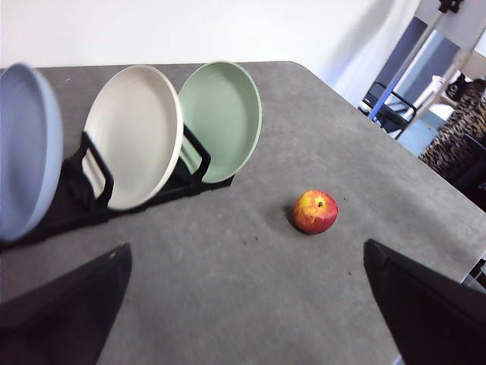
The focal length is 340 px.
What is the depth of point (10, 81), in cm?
41.9
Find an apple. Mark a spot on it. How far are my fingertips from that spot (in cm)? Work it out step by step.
Where the fingertips would meet: pixel (248, 253), depth ≈ 13.3 cm
Apple: pixel (315, 211), depth ≈ 56.6 cm
Forward = object depth - fingertip depth = 56.6 - 13.3 = 43.3 cm
Right of the fingertips ≈ 11.0 cm
Down from the fingertips ≈ 1.9 cm
Total distance = √(forward² + right² + down²) = √(43.3² + 11.0² + 1.9²) = 44.7 cm
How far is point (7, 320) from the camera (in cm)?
7.8
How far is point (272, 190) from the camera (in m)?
0.660
